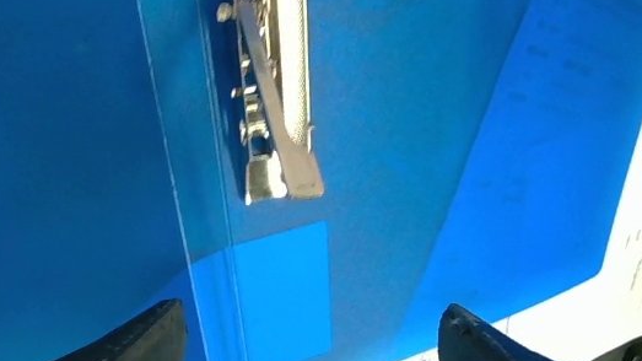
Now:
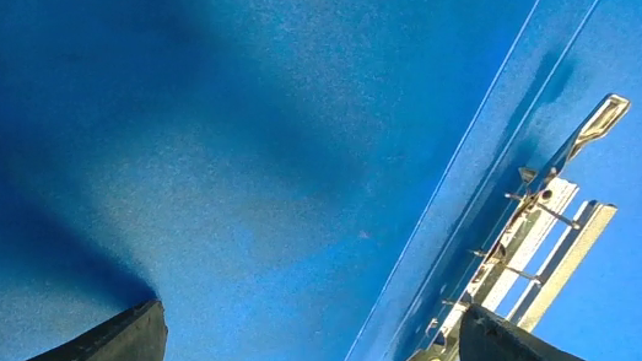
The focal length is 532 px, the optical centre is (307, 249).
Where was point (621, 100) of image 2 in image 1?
out of view
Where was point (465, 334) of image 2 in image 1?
on the gripper
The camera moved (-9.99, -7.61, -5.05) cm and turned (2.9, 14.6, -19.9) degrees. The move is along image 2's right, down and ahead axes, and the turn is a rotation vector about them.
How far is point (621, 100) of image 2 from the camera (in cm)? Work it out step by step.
In image 1: out of view, so can't triangulate
Depth by eye ≈ 18.3 cm
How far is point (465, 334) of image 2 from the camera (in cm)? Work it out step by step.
In image 1: it moves with the camera, so can't triangulate
Depth by eye ≈ 14.2 cm
